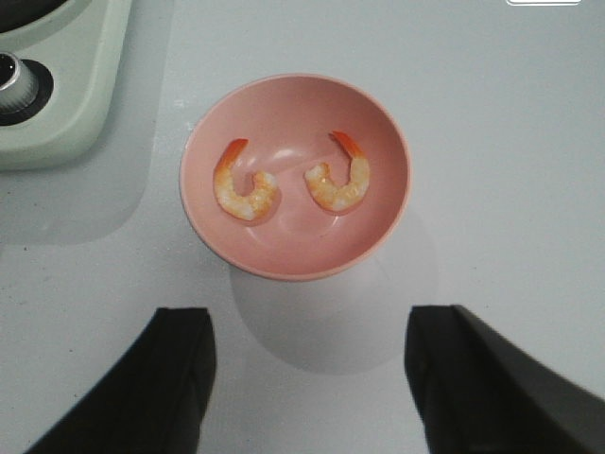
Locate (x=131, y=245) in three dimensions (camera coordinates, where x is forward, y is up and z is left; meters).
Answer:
(0.321, -0.020, 0.115)

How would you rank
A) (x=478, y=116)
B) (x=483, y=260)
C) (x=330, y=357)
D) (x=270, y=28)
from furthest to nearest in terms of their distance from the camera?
(x=270, y=28), (x=478, y=116), (x=483, y=260), (x=330, y=357)

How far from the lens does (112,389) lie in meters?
0.084

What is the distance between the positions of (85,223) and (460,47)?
1.042 feet

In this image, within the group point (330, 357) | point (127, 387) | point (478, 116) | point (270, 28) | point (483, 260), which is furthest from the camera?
point (270, 28)

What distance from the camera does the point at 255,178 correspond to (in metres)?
0.319

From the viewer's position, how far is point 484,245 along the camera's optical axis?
0.312 metres

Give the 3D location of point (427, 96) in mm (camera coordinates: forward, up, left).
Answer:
(361, 92, -99)

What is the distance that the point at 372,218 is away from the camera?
11.62 inches

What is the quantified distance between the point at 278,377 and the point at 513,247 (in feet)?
0.576

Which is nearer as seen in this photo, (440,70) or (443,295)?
(443,295)

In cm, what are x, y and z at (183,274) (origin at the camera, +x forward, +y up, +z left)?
(31.2, -3.9, 7.7)

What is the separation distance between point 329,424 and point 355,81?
0.248 m

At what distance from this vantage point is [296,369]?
285 millimetres

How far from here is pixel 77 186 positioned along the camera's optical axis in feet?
1.112

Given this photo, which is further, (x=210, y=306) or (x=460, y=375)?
(x=210, y=306)

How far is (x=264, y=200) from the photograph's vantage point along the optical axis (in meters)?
0.314

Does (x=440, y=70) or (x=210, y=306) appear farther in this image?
(x=440, y=70)

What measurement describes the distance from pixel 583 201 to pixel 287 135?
20.8 centimetres

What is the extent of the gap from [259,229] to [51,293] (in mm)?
143

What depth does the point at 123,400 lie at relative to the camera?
81mm

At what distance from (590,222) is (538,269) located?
5.2 centimetres

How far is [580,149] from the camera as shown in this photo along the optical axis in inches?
13.34
